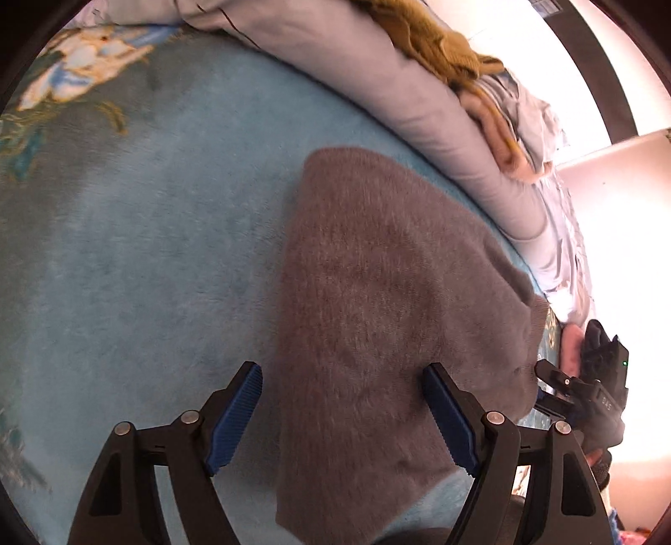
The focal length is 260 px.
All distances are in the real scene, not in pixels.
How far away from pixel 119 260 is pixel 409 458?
201mm

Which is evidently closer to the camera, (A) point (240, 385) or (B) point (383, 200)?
(A) point (240, 385)

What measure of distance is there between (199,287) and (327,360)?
0.095 metres

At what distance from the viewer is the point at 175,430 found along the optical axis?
6.1 cm

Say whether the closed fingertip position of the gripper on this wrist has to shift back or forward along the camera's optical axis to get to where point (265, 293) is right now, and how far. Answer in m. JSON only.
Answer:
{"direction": "forward", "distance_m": 0.034}

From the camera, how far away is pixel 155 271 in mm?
131

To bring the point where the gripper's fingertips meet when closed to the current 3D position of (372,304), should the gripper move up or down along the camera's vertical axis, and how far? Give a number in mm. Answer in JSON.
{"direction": "up", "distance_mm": 29}

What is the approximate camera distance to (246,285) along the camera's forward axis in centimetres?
15.9

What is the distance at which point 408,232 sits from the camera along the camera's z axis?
5.24 inches

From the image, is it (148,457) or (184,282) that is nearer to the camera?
(148,457)

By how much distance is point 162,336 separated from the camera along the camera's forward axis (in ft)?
0.423

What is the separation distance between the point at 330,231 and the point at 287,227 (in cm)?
6.6

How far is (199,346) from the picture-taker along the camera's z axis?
13.9 centimetres

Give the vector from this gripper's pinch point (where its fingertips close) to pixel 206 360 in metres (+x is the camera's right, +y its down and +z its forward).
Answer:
(-0.080, 0.007, 0.009)

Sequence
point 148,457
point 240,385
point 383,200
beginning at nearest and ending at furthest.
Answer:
point 148,457
point 240,385
point 383,200

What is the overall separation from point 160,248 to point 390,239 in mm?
139

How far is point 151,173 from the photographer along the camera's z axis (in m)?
0.132

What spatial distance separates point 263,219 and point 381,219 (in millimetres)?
86

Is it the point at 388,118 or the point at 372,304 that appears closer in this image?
the point at 372,304

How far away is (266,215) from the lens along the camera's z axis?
17.3 cm

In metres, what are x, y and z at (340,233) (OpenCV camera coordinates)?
(0.001, -0.029, 0.126)

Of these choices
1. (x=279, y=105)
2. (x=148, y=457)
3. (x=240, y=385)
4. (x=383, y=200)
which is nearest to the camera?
(x=148, y=457)

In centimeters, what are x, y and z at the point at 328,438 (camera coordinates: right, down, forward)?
(-0.4, 6.0, 9.5)

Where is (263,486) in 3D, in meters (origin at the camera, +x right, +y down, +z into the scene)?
(-0.052, 0.136, 0.138)

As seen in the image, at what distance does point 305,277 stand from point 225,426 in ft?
0.238

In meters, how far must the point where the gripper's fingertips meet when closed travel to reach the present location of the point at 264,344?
0.055

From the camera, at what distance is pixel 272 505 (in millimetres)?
138
